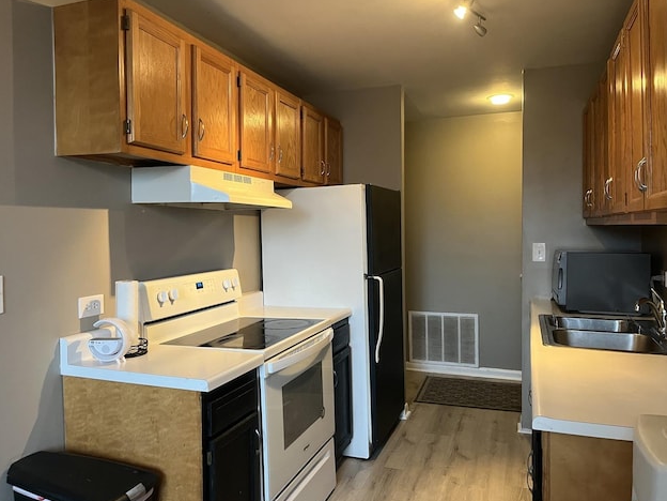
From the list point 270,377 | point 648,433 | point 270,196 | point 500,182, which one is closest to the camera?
point 648,433

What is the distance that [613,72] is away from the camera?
2100mm

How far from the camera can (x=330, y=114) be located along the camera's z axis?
153 inches

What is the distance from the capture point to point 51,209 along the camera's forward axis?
1.83 m

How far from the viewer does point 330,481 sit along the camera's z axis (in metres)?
2.64

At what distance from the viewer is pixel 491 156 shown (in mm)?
4660

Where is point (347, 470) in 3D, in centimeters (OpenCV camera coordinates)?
(8, 124, 292)

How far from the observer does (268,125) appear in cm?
278

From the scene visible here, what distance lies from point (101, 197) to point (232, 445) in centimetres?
108

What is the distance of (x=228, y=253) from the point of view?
293 cm

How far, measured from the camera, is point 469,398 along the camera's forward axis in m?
4.14

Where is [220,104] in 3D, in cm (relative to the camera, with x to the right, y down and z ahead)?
(-51, -66, 235)

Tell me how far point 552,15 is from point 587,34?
38 centimetres

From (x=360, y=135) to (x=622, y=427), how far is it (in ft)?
9.46

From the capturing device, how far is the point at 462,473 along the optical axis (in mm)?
2877

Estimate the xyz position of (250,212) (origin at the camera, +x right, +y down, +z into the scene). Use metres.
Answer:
(-0.51, -0.23, 3.16)

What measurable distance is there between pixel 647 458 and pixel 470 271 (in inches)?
157

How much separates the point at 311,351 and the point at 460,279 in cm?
279

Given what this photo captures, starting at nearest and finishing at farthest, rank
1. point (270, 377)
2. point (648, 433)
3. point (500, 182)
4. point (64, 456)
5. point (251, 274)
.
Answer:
point (648, 433) → point (64, 456) → point (270, 377) → point (251, 274) → point (500, 182)

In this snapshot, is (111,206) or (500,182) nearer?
(111,206)

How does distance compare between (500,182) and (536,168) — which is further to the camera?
(500,182)

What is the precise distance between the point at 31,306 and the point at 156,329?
21.9 inches
